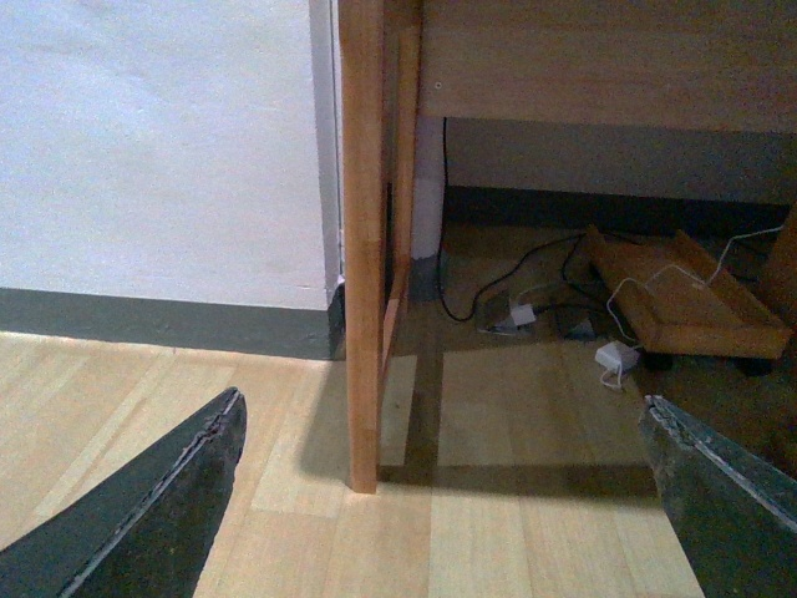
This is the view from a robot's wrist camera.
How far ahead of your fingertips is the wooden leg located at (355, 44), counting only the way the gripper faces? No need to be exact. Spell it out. Thirty-eight centimetres
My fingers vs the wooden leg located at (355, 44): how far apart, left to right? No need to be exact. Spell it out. Left by four centimetres
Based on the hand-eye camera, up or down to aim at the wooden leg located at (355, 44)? Up
